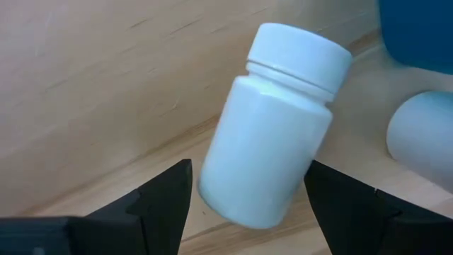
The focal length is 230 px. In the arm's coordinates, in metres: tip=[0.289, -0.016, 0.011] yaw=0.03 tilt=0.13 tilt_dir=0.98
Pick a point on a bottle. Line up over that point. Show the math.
Bottle: pixel (276, 119)
Going straight down, the gripper lands at: (249, 171)
Error right in the image ≈ 0.003 m
Error up in the image ≈ 0.031 m
Image right, in the arm's axes = (cos(yaw), sin(yaw)) = (cos(0.03), sin(0.03)) = (1.000, 0.030)
Image up, in the arm's axes = (-sin(yaw), cos(yaw)) = (-0.030, 1.000)
Move = error right * image right + error up * image up = 0.003 * (1.000, 0.030) + 0.031 * (-0.030, 1.000) = (0.002, 0.031) m
Goal = tip + move = (0.289, -0.016) + (0.002, 0.031) = (0.291, 0.015) m
Length of the move = sqrt(0.002^2 + 0.031^2) = 0.031 m
Already lined up (within 0.02 m)? 0.031 >= 0.02, so no
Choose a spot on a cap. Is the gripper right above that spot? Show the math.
Cap: pixel (290, 49)
Going straight down, the gripper lands at: (249, 171)
Error right in the image ≈ 0.008 m
Error up in the image ≈ 0.053 m
Image right, in the arm's axes = (cos(yaw), sin(yaw)) = (cos(0.03), sin(0.03)) = (1.000, 0.030)
Image up, in the arm's axes = (-sin(yaw), cos(yaw)) = (-0.030, 1.000)
Move = error right * image right + error up * image up = 0.008 * (1.000, 0.030) + 0.053 * (-0.030, 1.000) = (0.006, 0.053) m
Goal = tip + move = (0.289, -0.016) + (0.006, 0.053) = (0.295, 0.037) m
Length of the move = sqrt(0.006^2 + 0.053^2) = 0.053 m
Lined up (within 0.02 m)? 0.053 >= 0.02, so no
